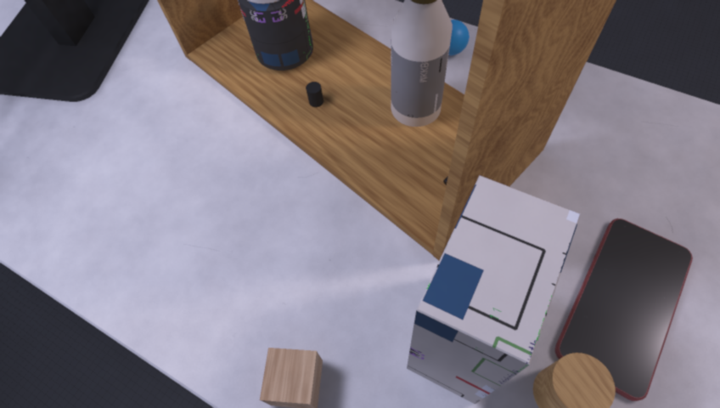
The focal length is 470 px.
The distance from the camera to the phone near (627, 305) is 40.6cm.
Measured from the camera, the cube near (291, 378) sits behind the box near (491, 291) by 11.3cm.
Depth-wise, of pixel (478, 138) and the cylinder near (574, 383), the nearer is pixel (478, 138).
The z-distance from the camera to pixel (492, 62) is 22.7cm.
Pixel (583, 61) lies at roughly 38.1cm from the camera.
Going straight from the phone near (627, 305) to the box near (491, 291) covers 22.8cm.
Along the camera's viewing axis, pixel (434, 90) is 46.6cm out.
